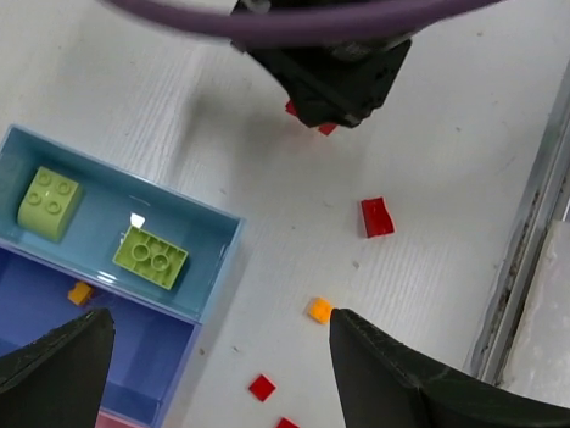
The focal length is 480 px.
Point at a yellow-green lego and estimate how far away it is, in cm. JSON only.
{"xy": [52, 196], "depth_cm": 35.3}
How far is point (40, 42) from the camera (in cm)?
38.5
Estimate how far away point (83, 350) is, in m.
0.126
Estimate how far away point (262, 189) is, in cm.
39.0
